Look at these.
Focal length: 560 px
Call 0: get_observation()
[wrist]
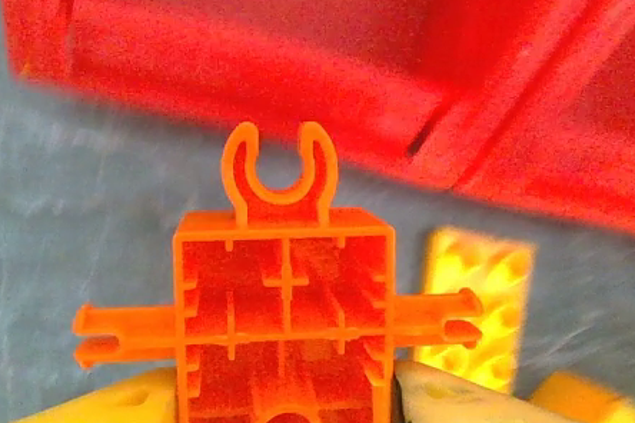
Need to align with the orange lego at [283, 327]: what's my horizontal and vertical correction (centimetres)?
Left 0.1 cm and up 2.0 cm
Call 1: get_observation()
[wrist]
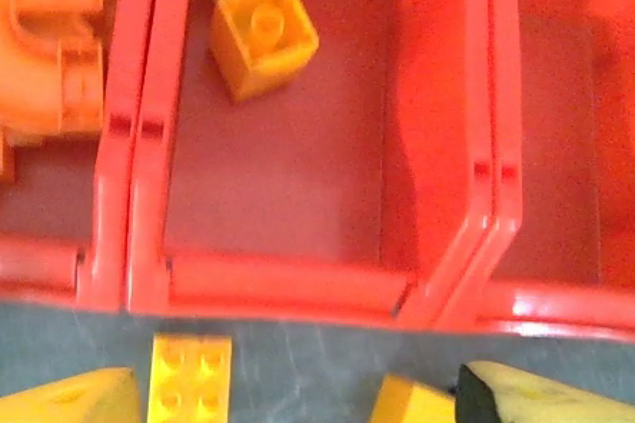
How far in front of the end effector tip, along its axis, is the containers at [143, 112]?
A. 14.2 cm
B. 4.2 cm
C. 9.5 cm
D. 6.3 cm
C.
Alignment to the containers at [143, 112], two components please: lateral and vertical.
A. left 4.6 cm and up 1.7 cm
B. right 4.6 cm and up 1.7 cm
A.
